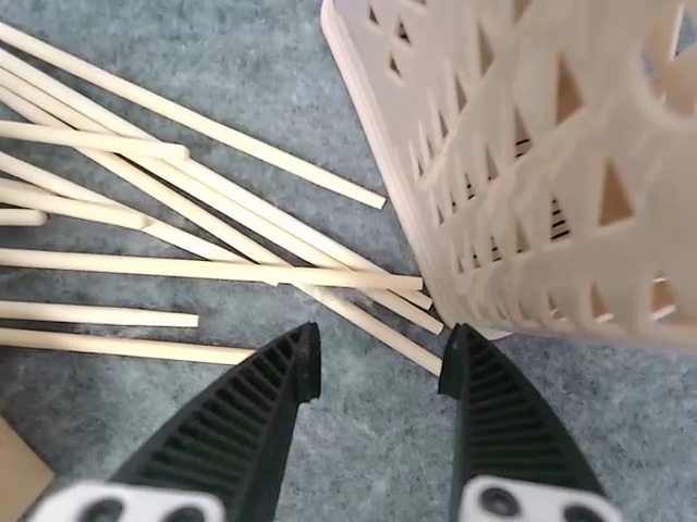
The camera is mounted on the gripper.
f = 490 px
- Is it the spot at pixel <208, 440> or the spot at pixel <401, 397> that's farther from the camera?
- That would be the spot at pixel <401, 397>.
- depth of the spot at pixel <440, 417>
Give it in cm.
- The camera is 16.5 cm from the spot at pixel <440, 417>.
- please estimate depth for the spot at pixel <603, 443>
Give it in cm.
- Approximately 16.6 cm.
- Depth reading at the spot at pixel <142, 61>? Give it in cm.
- That's 17.8 cm.
